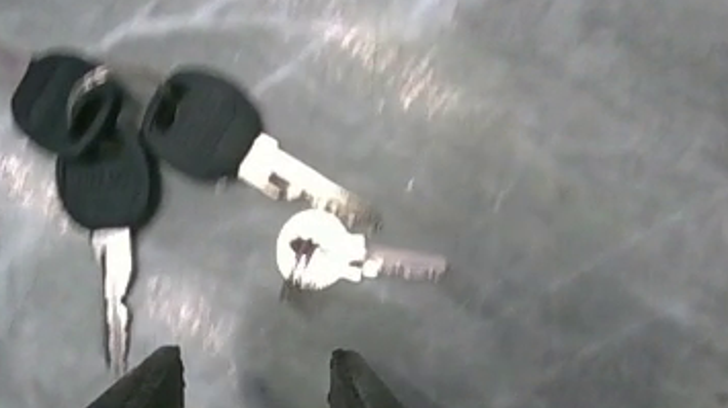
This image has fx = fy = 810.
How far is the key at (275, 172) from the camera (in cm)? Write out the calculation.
Real size: about 5.1 cm
Endpoints: (155, 92), (356, 227)
Size in the image = sqrt((356 - 155)^2 + (227 - 92)^2) = 242 px
Depth = focal length * real size / size in the image = 810 * 5.1 / 242 = 17.1 cm
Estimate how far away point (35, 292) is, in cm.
18.4
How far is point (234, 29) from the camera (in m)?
0.171
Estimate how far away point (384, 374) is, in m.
0.171
